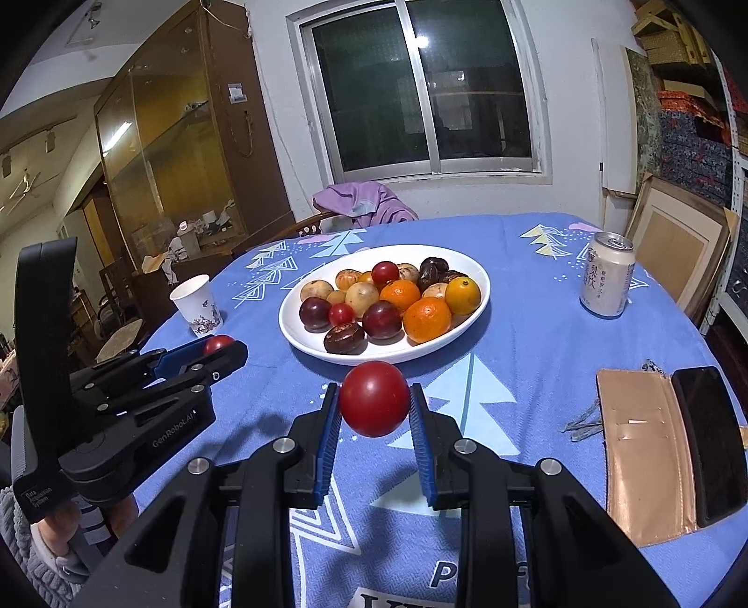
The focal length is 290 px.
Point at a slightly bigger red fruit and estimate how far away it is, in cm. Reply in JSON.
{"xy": [374, 398], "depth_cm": 10.6}
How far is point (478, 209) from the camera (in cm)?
126.9
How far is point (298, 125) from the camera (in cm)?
119.7
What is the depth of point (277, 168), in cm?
132.9
